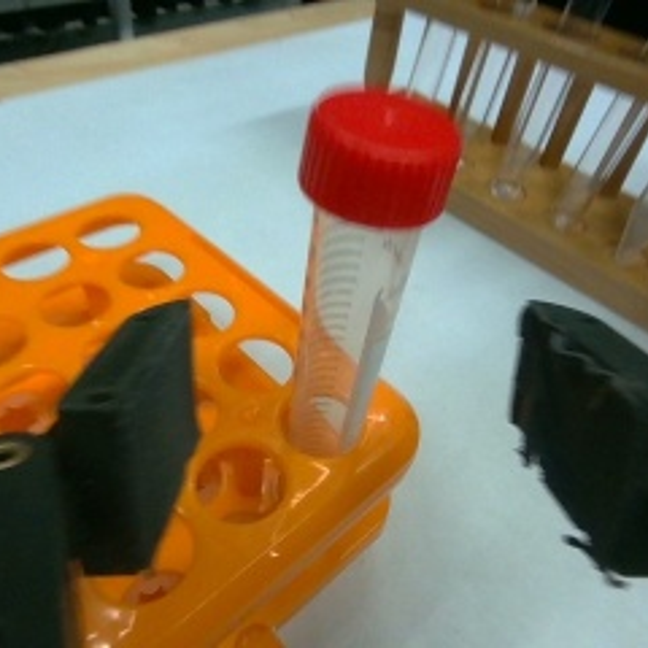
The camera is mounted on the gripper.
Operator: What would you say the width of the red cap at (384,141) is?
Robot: 2.0 centimetres.
